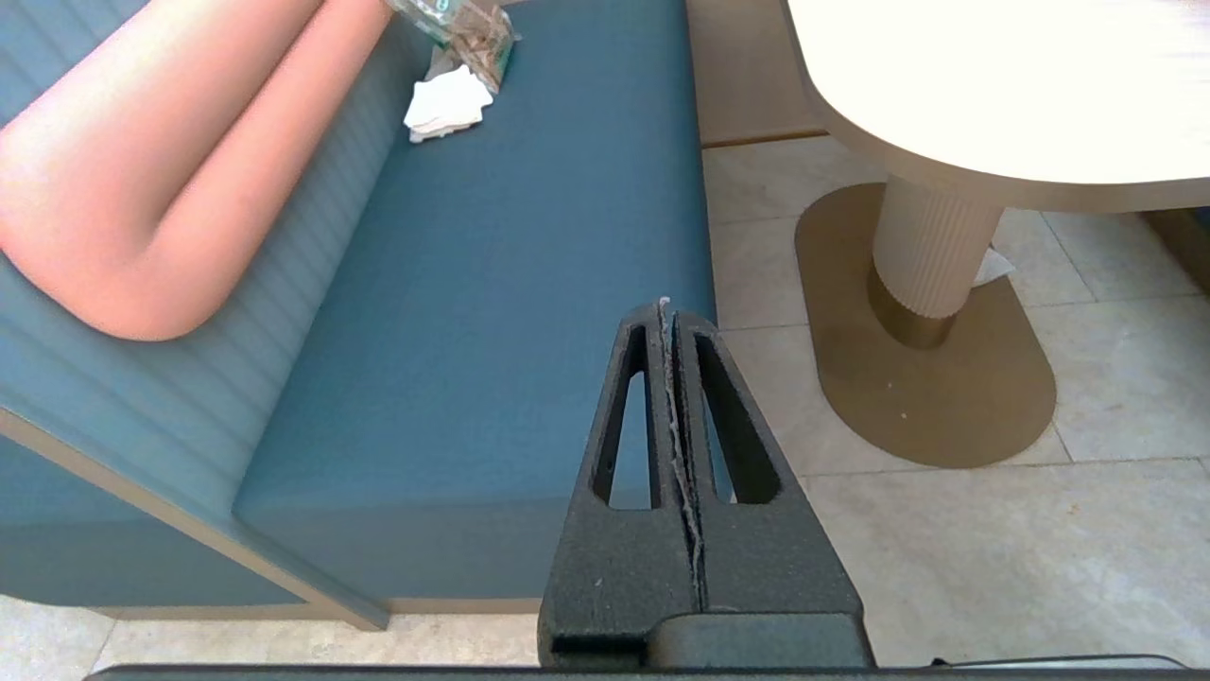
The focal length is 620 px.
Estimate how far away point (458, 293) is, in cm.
81.2
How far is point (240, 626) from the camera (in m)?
1.074
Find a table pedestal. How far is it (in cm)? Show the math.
Location: (930, 360)
Edge pixels: (816, 356), (1016, 296)
Span in the image = √((1016 - 816)² + (356 - 296)²) = 209 px
Physical span ≈ 40.0 cm
Depth = focal length · physical span / span in the image = 620 · 40.0 / 209 = 118.7 cm
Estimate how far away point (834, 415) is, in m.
1.080
